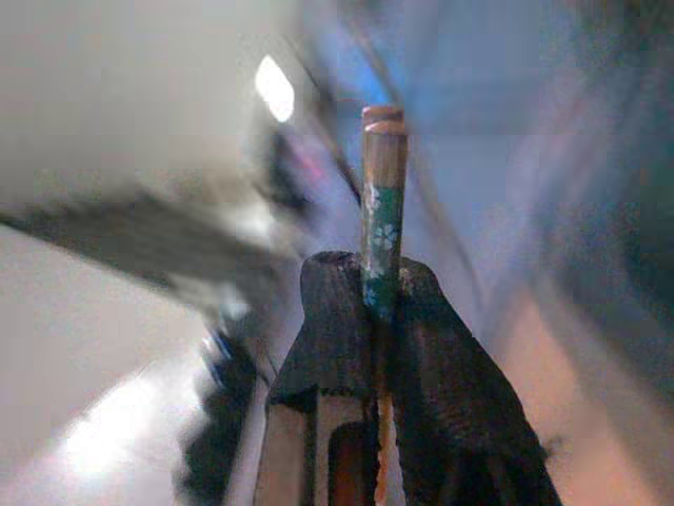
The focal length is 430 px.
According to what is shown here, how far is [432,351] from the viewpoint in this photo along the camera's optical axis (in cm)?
6.6

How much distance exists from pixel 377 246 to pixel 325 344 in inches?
0.81

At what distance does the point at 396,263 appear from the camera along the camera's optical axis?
0.078m

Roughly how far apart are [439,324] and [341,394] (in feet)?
0.070

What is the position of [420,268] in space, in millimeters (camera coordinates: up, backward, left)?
(-3, -88, -17)

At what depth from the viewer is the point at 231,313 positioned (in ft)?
2.189

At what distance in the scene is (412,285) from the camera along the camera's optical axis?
8.2 cm

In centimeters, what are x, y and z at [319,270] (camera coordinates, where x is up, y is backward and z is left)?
(-0.3, -8.7, 0.4)

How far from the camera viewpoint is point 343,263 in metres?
0.089

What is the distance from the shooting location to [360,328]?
0.229 feet

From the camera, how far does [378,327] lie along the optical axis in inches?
3.15

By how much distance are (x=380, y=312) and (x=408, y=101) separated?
387 millimetres

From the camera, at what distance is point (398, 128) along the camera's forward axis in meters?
0.073

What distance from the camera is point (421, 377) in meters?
0.063

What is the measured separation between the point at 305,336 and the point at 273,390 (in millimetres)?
10

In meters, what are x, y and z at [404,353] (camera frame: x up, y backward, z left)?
(-0.016, -0.071, -0.011)
